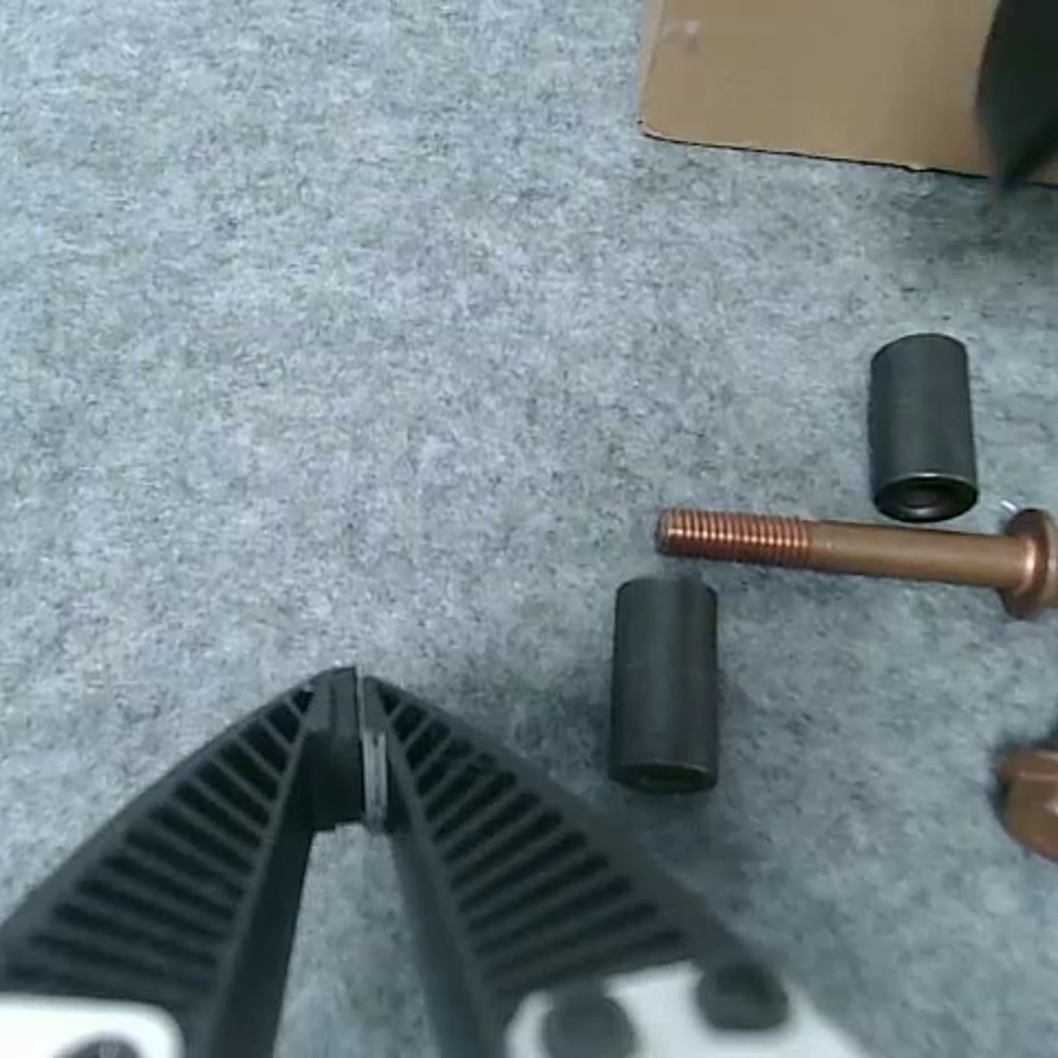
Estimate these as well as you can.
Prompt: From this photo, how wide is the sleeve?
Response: Approx. 1.5 cm.

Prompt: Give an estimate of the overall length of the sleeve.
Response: Approx. 3.0 cm.

